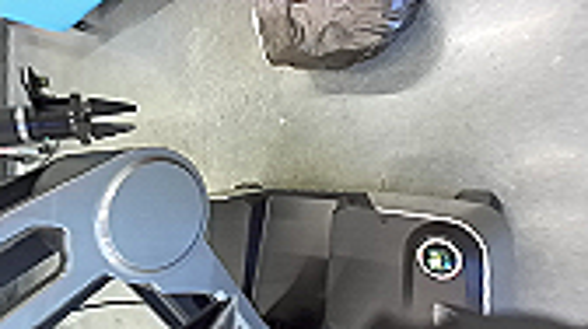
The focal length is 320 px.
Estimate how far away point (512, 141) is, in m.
0.609
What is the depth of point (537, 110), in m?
0.588
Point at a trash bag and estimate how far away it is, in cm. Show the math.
Pixel: (320, 33)
Edge pixels: (260, 35), (393, 35)
Size in pixels = 393 − 260 = 133 px
Actual size ≈ 28.5 cm
Distance = focal length × actual size / size in pixels = 320 × 28.5 / 133 = 68.6 cm
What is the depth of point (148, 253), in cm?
29.9
